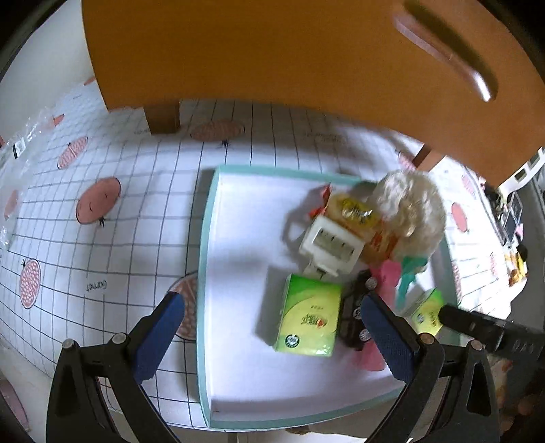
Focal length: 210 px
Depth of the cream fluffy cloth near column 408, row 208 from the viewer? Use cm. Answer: 19.4
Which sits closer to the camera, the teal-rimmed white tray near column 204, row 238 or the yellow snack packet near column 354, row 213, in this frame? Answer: teal-rimmed white tray
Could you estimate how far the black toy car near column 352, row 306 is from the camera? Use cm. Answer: 15.8
